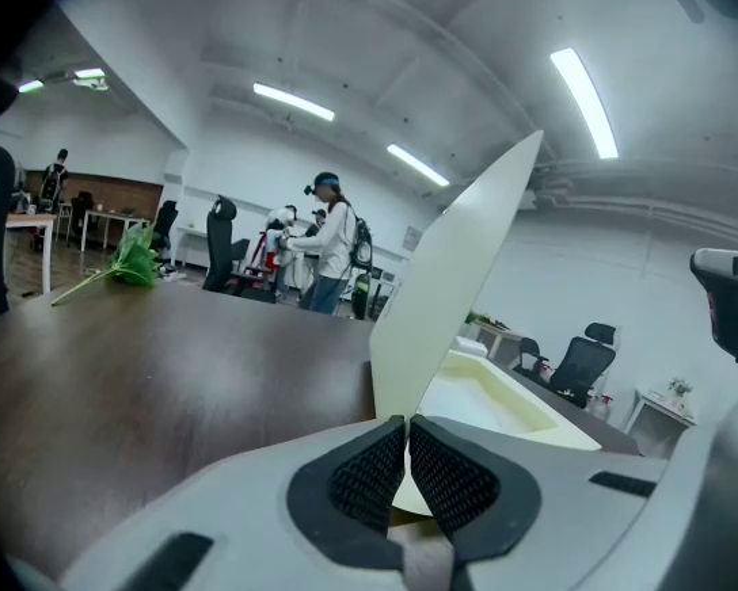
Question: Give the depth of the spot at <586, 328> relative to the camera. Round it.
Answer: About 132 cm

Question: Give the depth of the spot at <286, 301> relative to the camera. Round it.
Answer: About 338 cm

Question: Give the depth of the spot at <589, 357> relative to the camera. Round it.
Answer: About 116 cm

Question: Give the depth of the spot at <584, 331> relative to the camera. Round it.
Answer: About 175 cm

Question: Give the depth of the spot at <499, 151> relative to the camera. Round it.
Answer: About 247 cm

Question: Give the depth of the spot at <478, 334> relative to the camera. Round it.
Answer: About 321 cm

